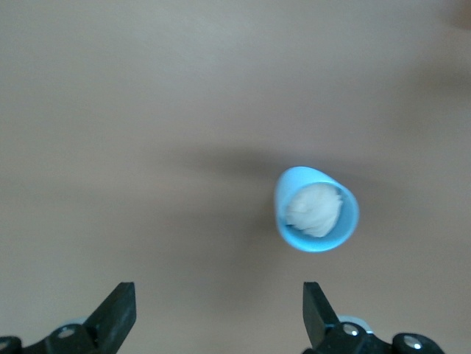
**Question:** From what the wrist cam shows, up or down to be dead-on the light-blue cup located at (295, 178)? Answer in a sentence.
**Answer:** Shift up, then it points at the light-blue cup located at (295, 178).

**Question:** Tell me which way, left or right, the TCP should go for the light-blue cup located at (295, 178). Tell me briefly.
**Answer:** Hmm, right.

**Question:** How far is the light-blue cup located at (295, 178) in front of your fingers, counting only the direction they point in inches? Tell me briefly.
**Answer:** I'd say 6.6 inches.

